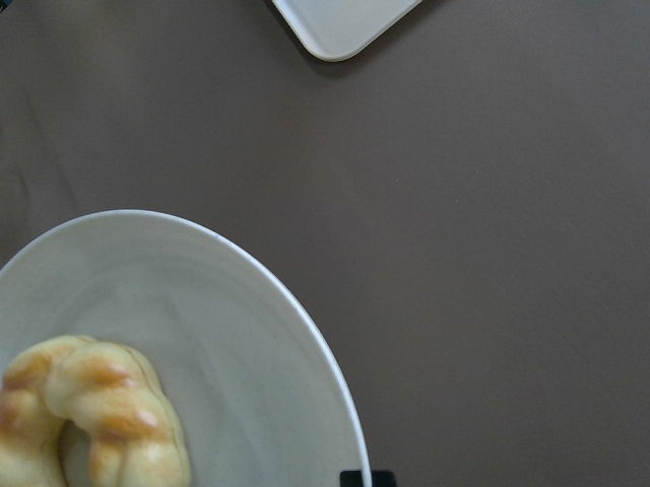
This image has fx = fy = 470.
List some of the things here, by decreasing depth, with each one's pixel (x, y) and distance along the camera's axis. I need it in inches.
1. white plastic tray: [329, 29]; 16.0 in
2. braided bread ring: [111, 392]; 7.1 in

